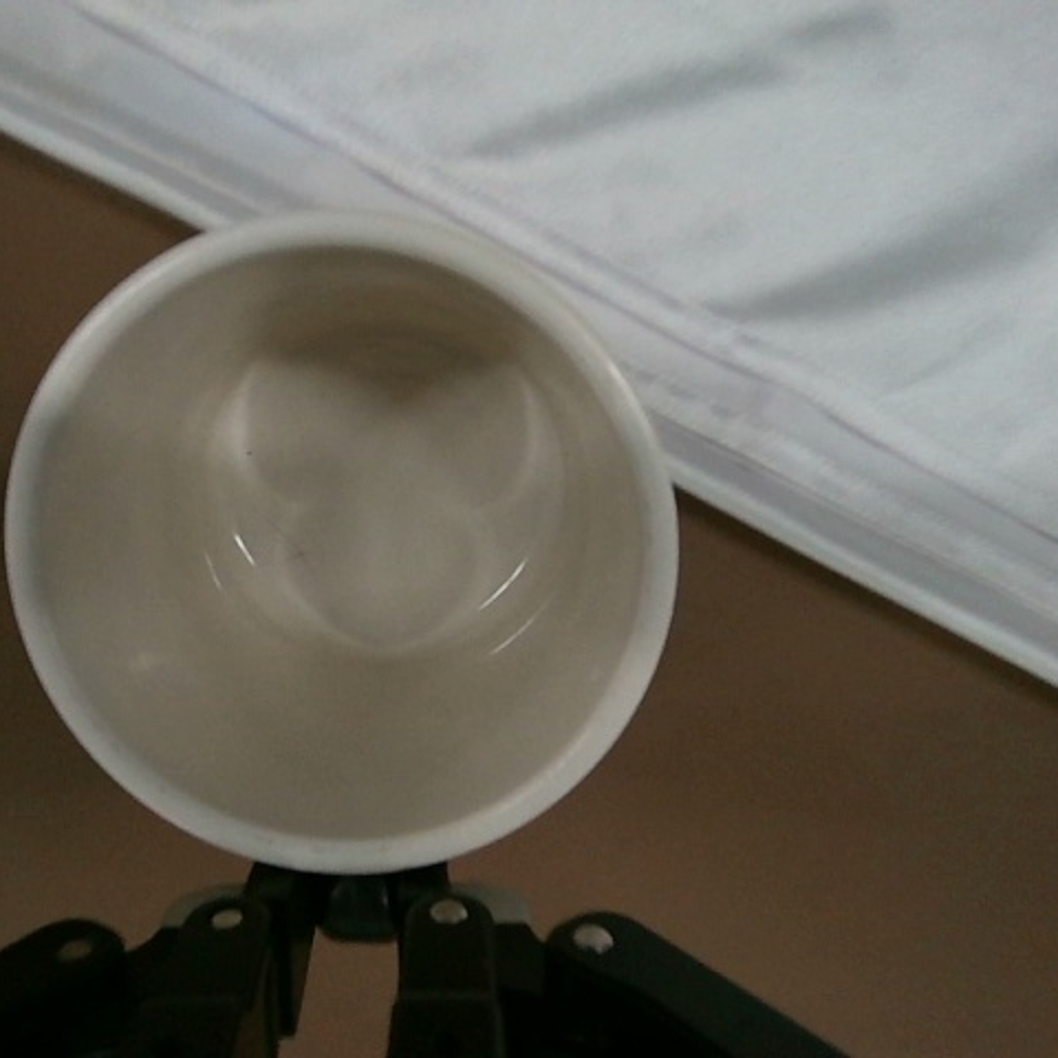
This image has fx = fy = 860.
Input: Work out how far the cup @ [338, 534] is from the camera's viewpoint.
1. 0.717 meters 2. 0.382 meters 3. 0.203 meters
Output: 3
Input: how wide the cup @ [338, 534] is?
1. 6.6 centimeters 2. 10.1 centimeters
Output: 2
